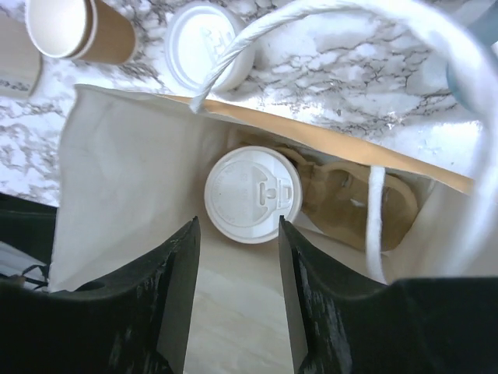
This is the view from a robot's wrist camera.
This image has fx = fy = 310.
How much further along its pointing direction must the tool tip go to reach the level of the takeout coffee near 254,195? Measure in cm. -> 9.0 centimeters in the pointing direction.
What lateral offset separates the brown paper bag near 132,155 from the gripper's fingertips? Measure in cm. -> My estimate is 7.0 centimeters left.
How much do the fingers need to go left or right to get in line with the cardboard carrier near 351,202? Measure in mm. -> 122 millimeters right or so.
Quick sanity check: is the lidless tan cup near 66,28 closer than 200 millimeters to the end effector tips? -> No
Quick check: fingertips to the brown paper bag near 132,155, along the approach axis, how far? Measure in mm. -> Around 62 millimeters to go.
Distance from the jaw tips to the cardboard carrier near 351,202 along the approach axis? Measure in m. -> About 0.131 meters.
